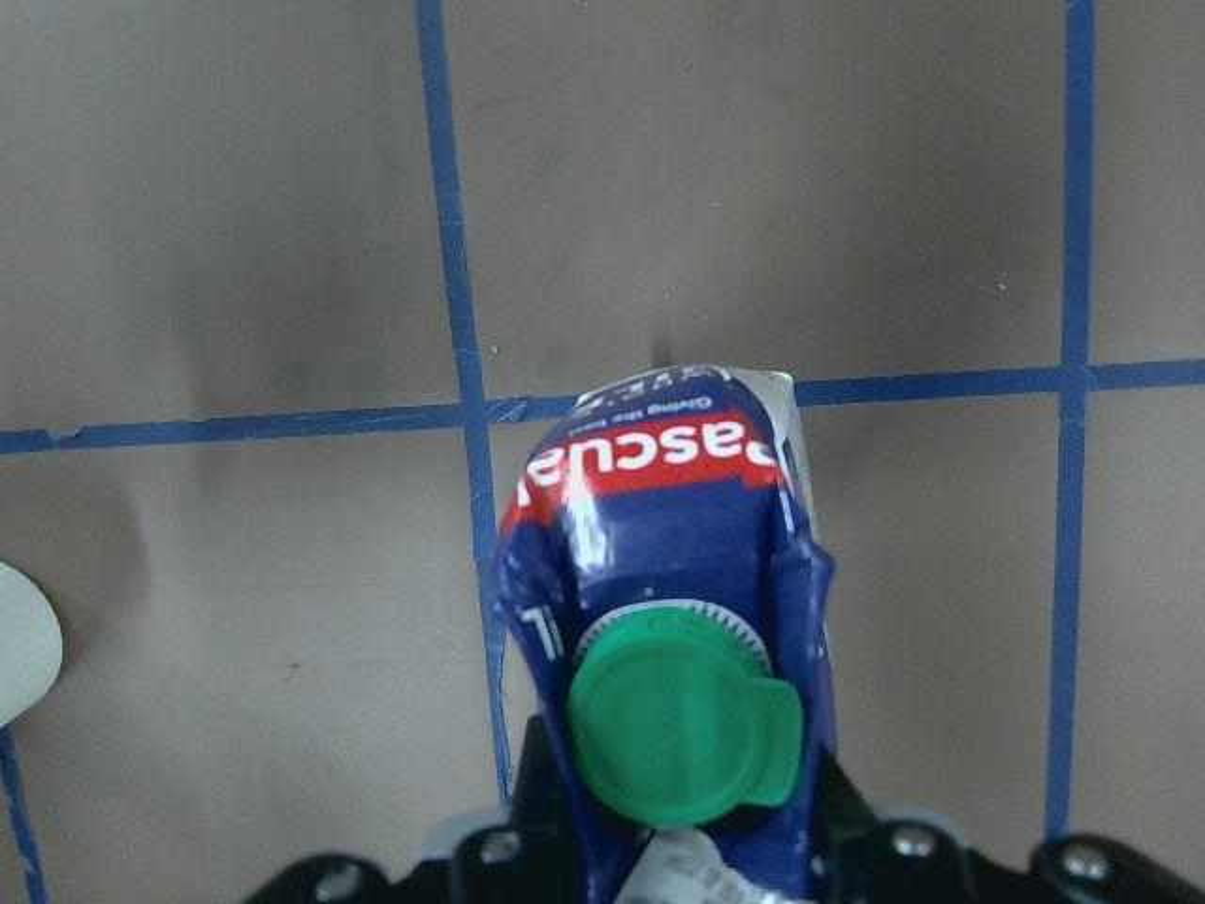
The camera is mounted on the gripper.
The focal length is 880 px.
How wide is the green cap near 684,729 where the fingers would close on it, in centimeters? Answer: roughly 3.4 centimeters
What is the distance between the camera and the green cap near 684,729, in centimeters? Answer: roughly 12.5 centimeters
